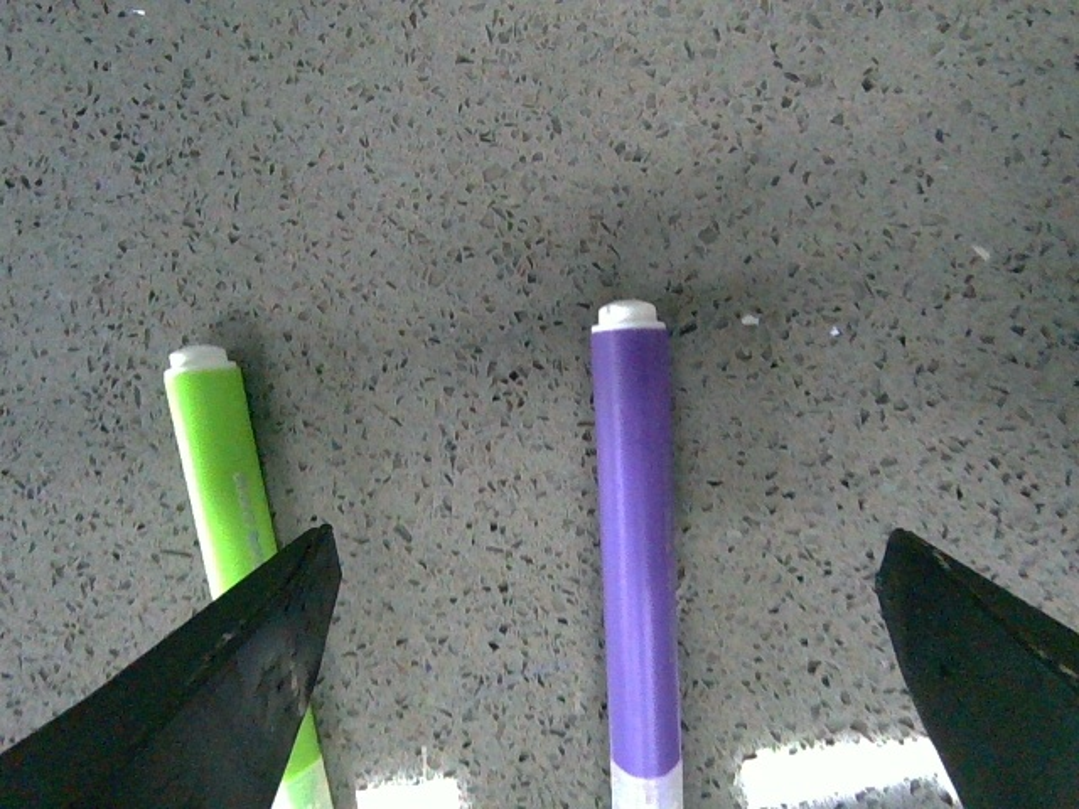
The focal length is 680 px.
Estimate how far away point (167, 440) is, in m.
0.15
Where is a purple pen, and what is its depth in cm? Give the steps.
Pixel: (631, 363)
Opposite edges: (602, 556), (673, 553)
Apparent size = sqrt((673 - 602)^2 + (556 - 553)^2) = 71 px
True size ≈ 1.4 cm
Distance = focal length * true size / apparent size = 680 * 1.4 / 71 = 13.4 cm
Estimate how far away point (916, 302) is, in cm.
13.5
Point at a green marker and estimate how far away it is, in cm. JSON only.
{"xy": [204, 383], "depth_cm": 14.2}
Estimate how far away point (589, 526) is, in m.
0.14
